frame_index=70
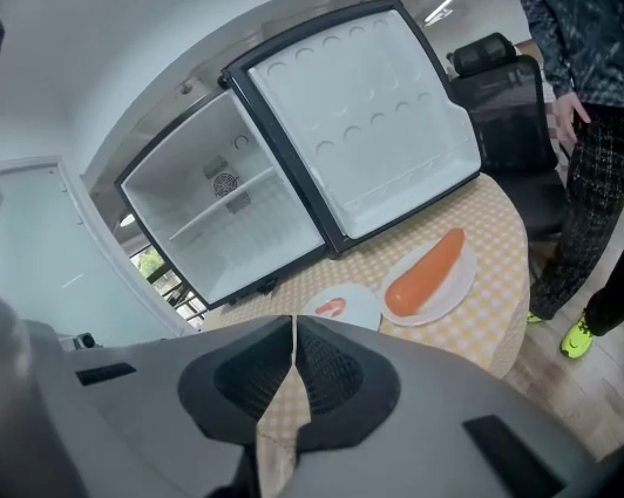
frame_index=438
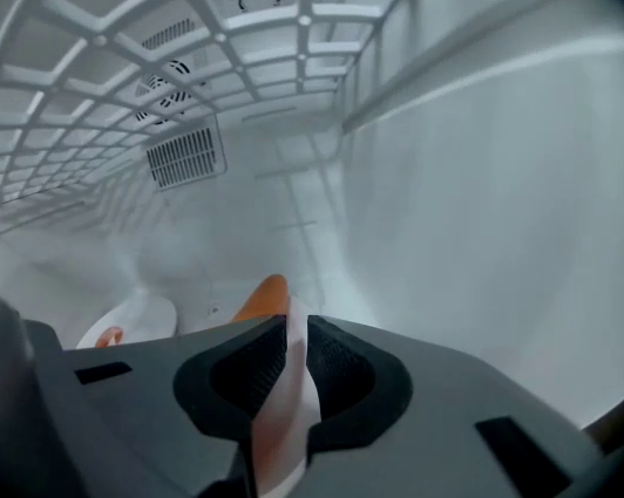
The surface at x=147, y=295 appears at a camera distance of 20.8 cm.
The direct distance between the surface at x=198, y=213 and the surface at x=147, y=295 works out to 17.4 cm.
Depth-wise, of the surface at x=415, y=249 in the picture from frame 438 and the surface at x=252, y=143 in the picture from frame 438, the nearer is the surface at x=415, y=249 in the picture from frame 438.
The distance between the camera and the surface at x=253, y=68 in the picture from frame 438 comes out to 7.1 cm.
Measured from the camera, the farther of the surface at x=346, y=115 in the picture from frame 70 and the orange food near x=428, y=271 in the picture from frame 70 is the surface at x=346, y=115 in the picture from frame 70.
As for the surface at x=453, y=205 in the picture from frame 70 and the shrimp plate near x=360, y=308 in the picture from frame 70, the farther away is the surface at x=453, y=205 in the picture from frame 70.
